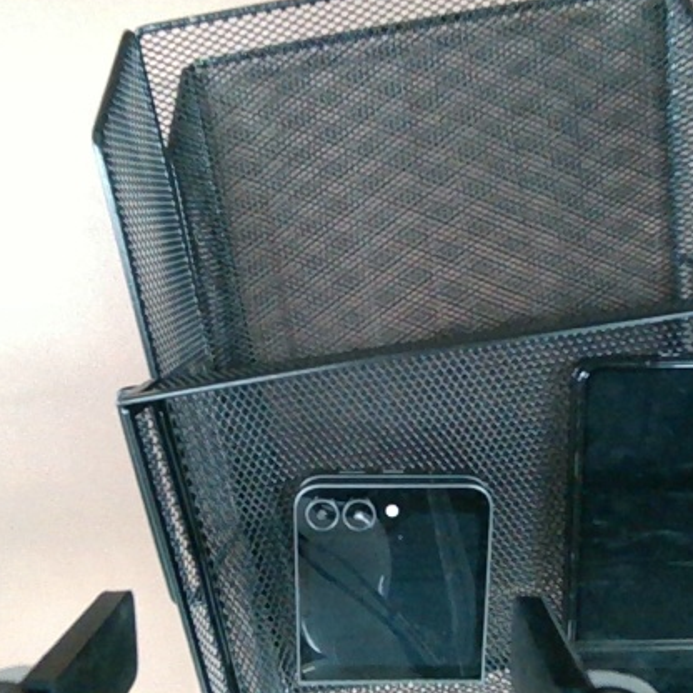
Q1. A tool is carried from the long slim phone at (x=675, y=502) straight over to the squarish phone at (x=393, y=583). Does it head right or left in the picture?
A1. left

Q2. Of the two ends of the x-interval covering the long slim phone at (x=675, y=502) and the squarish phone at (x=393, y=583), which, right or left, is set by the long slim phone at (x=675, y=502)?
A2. right

